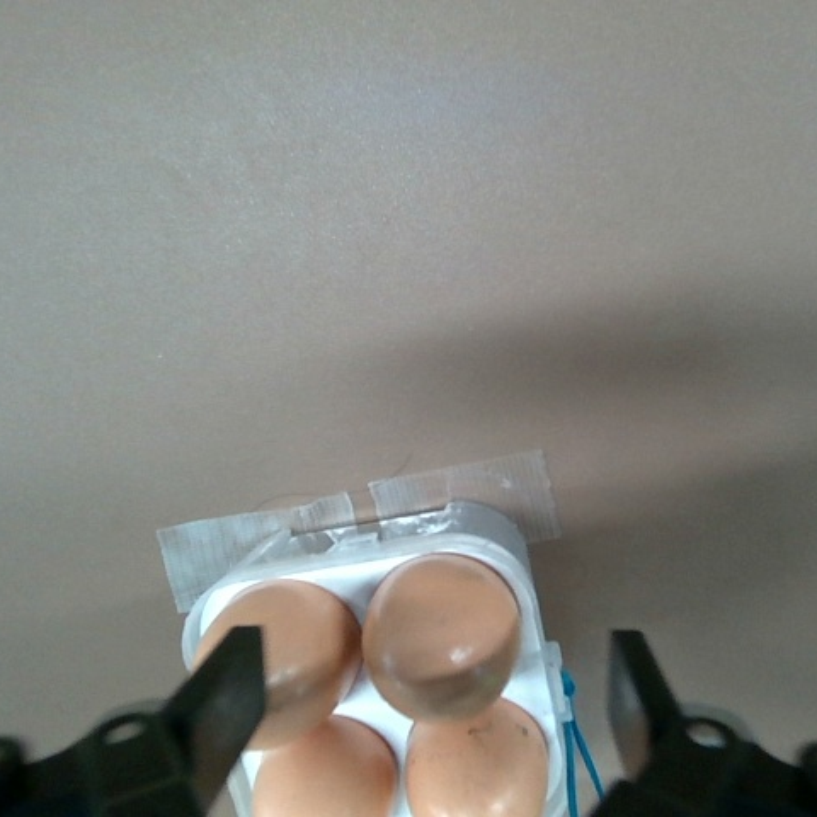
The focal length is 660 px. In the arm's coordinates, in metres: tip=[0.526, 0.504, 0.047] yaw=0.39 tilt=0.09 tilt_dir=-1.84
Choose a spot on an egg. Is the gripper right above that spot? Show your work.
Egg: at (441, 634)
Going straight down, the gripper lands at: (444, 642)
Error right in the picture ~ -0.001 m
Error up in the picture ~ 0.001 m
Picture right, in the arm's axes = (cos(yaw), sin(yaw)) = (cos(0.39), sin(0.39)) = (0.925, 0.380)
Picture up, in the arm's axes = (-sin(yaw), cos(yaw)) = (-0.380, 0.925)
Move = error right * picture right + error up * picture up = -0.001 * (0.925, 0.380) + 0.001 * (-0.380, 0.925) = (-0.001, 0.001) m
Target = tip + move = (0.526, 0.504) + (-0.001, 0.001) = (0.525, 0.505) m
Length of the move = sqrt((-0.001)**2 + 0.001**2) = 0.001 m
Lined up (within 0.02 m)? 0.001 < 0.02, so yes
